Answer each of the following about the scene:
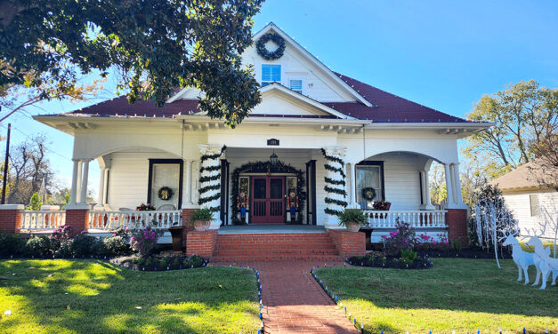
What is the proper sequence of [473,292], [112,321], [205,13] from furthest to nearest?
[205,13] → [473,292] → [112,321]

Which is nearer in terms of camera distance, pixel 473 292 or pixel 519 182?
pixel 473 292

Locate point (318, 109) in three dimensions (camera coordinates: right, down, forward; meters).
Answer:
(1.46, -2.13, 11.51)

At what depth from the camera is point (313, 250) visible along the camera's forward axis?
9.75 meters

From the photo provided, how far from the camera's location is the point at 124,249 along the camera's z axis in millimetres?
9789

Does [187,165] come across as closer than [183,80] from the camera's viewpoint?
No

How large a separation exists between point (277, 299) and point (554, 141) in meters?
12.5

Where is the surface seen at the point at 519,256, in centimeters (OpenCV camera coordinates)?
(528, 197, 680)

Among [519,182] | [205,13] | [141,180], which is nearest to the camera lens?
[205,13]

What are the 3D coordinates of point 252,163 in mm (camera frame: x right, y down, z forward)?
(-1203, -140, 13945)

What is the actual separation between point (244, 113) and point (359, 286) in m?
4.84

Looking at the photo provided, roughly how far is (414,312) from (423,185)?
10324 millimetres

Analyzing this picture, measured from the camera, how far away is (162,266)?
7.86 m

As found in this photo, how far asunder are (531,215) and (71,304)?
23.5m

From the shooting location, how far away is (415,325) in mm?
4305

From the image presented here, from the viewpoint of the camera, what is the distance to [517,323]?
4.39 m

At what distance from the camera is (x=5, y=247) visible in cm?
934

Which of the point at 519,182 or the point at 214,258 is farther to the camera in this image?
the point at 519,182

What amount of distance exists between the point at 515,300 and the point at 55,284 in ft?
28.8

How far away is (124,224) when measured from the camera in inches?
435

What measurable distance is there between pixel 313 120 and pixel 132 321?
822cm

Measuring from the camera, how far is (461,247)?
37.4 ft

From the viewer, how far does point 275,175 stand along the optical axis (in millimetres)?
14188
